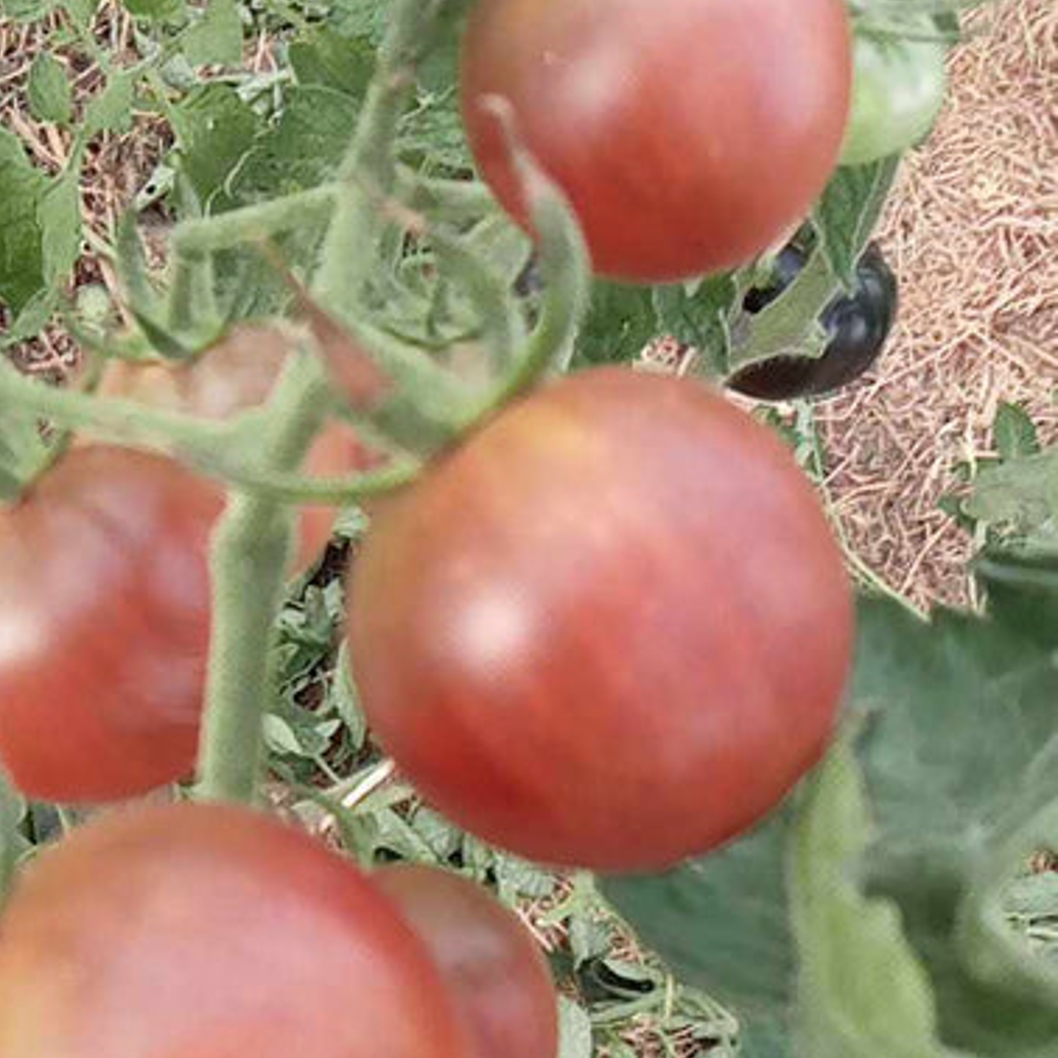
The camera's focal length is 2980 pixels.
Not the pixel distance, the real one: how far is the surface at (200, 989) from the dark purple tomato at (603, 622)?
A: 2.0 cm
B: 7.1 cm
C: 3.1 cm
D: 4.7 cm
D
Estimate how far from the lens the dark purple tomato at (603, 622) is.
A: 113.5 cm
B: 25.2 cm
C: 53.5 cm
B
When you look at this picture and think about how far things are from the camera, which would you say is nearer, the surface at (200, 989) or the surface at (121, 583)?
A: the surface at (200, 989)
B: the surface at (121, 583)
A
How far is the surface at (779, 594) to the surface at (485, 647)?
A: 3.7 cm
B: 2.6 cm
B
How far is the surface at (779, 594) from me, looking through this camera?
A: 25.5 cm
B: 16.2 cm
A
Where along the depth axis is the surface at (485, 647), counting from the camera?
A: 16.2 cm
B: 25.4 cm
B
